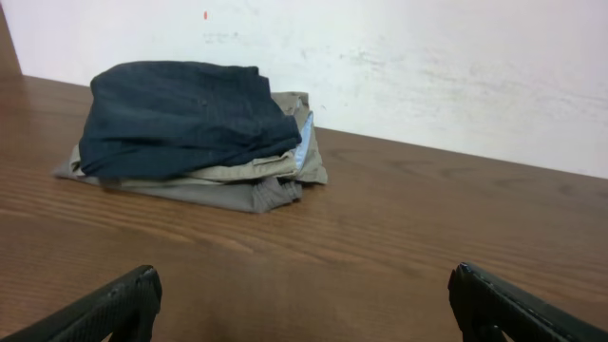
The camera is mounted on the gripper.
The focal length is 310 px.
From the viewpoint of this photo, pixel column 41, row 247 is 27.7 centimetres away.
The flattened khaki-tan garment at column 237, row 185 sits 36.9 centimetres from the camera.
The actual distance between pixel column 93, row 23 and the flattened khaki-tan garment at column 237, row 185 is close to 43.5 centimetres.
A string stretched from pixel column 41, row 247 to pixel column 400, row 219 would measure 38.9 centimetres.
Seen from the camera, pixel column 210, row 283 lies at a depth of 27.8 centimetres.
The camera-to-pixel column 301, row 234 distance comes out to 35.3 centimetres.
